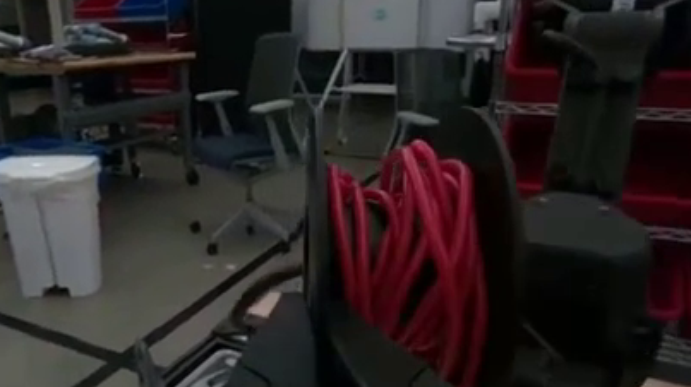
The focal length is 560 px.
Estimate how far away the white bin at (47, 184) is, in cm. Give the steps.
Physical span ≈ 38.7 cm
Edge pixels: (7, 226), (98, 226)
Span in pixels = 98 - 7 = 91 px
Distance = focal length · physical span / span in pixels = 560 · 38.7 / 91 = 238.2 cm
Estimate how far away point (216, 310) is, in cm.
241.8
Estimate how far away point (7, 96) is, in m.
3.44
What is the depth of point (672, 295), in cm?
155.7
